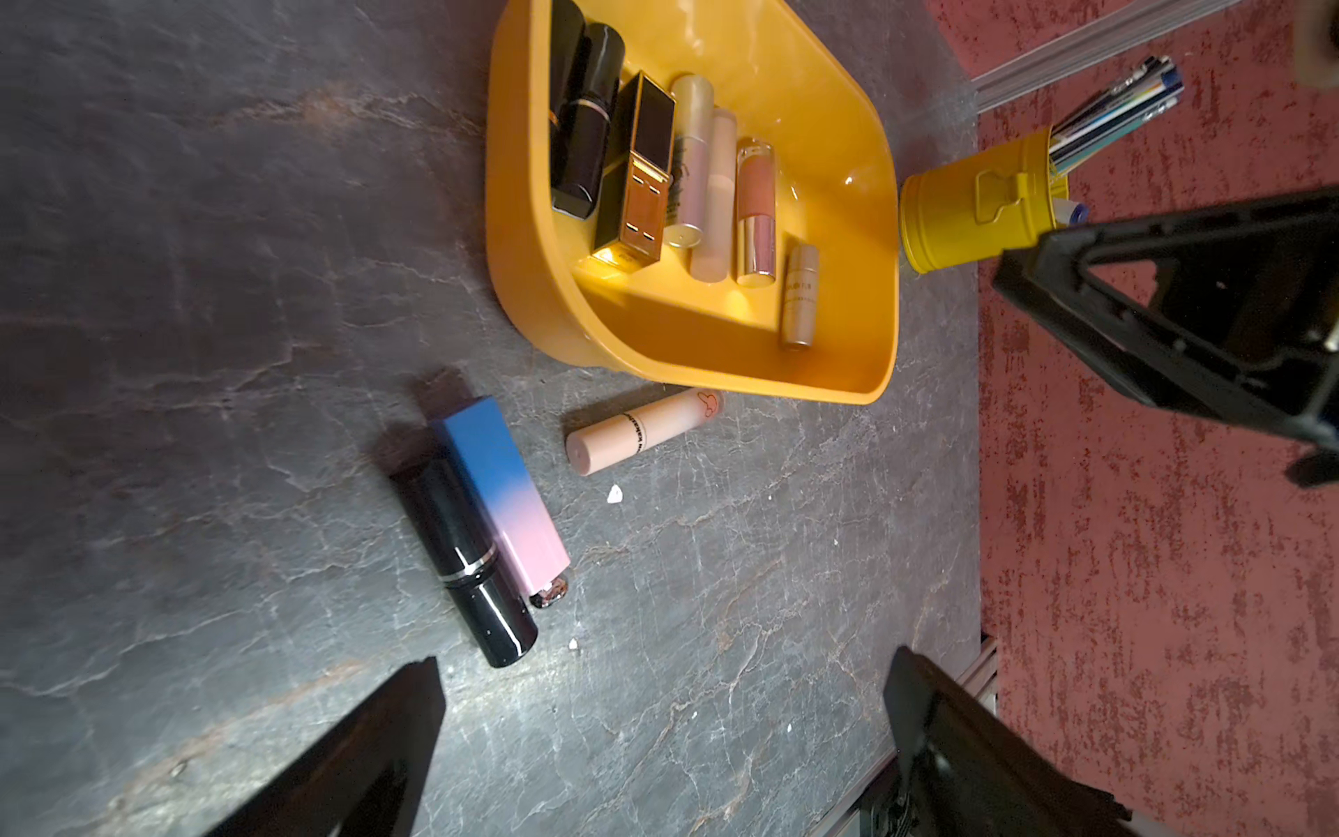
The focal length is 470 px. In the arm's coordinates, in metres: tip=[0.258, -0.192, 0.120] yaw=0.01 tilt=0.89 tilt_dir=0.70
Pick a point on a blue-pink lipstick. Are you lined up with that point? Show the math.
Blue-pink lipstick: pixel (501, 492)
Where the gripper would land if it went straight down: (481, 582)
Error right in the image ≈ 0.006 m
Error up in the image ≈ 0.028 m
Image right, in the arm's axes = (cos(yaw), sin(yaw)) = (cos(0.01), sin(0.01)) = (1.000, 0.010)
Image up, in the arm's axes = (-sin(yaw), cos(yaw)) = (-0.010, 1.000)
Move = error right * image right + error up * image up = 0.006 * (1.000, 0.010) + 0.028 * (-0.010, 1.000) = (0.006, 0.028) m
Goal = tip + move = (0.258, -0.192) + (0.006, 0.028) = (0.264, -0.164) m
Distance to move = sqrt(0.006^2 + 0.028^2) = 0.029 m
Lined up (within 0.02 m)? 0.029 >= 0.02, so no
